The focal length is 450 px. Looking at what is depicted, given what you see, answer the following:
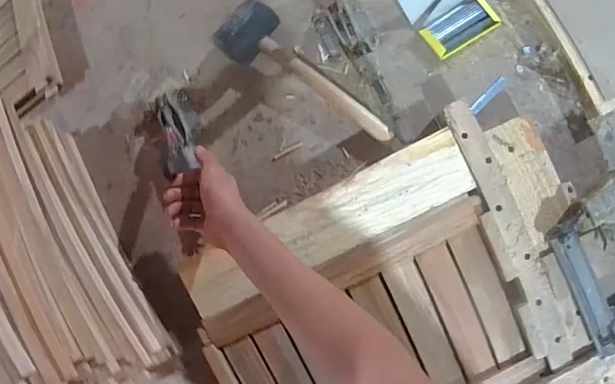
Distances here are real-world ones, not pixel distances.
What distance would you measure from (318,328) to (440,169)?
12.15 inches

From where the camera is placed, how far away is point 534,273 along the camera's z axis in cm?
56.2

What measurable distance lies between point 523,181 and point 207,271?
1.525 feet

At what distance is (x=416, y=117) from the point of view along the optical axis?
63.2cm

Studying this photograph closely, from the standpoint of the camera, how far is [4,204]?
39.8cm

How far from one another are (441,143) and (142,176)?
0.462 m

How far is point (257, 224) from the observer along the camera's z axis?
45.9 centimetres

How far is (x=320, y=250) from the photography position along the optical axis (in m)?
0.600

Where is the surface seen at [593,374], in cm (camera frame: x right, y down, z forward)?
(43.6, 25.7, 53.1)

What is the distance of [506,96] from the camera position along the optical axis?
2.030 ft

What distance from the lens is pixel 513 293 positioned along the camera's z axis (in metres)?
0.572

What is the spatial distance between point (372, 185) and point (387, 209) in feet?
0.125

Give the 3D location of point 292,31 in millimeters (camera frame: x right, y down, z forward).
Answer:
(-23, -251, 661)

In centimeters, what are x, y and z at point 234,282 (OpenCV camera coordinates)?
(-10.2, 12.5, 60.9)

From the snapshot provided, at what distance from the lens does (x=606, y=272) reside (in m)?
0.561

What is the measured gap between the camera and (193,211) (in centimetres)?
55.1

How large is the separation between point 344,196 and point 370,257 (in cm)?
9.0
